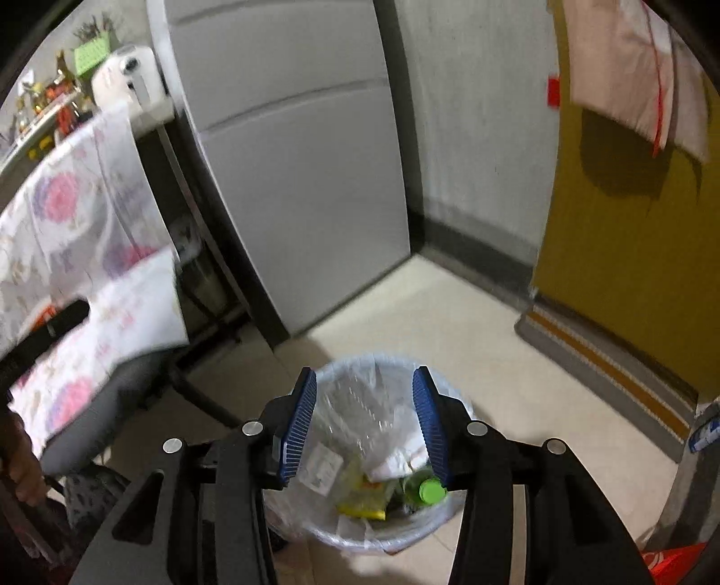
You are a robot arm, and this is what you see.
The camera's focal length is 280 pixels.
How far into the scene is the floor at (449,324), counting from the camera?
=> 0.752 m.
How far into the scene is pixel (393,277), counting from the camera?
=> 0.923 m.
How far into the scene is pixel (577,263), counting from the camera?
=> 0.503 m.
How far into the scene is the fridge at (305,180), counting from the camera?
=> 0.575 m.
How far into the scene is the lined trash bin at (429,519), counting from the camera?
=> 0.248 m.
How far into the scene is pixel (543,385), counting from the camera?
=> 0.563 m.
